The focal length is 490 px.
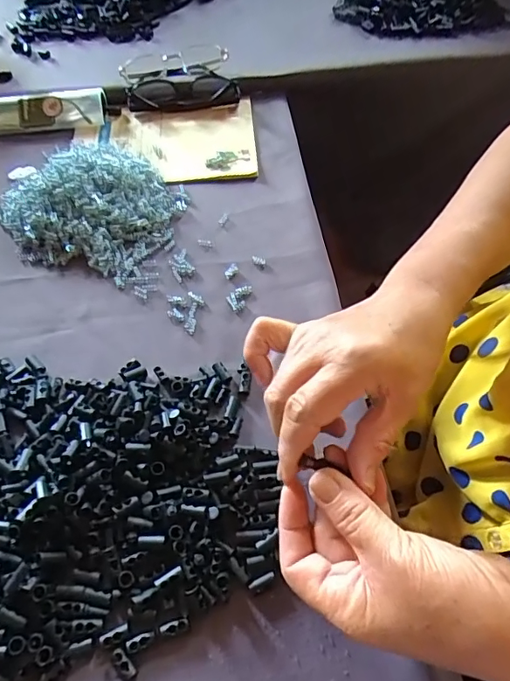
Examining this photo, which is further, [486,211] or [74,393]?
[74,393]

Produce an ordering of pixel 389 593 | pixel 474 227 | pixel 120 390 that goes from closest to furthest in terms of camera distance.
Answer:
pixel 389 593 → pixel 474 227 → pixel 120 390

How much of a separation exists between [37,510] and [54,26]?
655mm

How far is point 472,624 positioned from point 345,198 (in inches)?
28.24

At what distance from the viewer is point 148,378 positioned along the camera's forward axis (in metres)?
0.396

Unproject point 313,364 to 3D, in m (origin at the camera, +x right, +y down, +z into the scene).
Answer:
(0.033, 0.014, 0.275)

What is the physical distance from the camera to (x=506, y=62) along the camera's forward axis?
24.11 inches

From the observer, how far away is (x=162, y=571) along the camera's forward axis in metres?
0.320

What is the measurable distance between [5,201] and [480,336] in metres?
0.491

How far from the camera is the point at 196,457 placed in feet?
1.157

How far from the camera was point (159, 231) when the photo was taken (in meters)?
0.482

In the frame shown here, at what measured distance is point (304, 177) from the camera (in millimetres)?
519

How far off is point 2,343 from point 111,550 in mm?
211

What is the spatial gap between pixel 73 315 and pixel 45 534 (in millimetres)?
191

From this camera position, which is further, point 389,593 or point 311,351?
point 311,351

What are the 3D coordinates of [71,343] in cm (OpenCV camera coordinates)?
(-16.0, 0.2, 42.6)

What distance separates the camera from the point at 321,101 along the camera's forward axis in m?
0.616

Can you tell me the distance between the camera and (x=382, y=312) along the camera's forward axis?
297mm

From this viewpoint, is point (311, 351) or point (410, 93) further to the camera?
point (410, 93)

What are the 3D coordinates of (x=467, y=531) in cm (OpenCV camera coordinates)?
(16.7, 14.9, 38.7)

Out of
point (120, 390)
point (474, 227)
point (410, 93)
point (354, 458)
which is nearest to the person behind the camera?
point (354, 458)

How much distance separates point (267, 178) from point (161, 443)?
1.033 feet

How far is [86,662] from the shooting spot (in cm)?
30.2
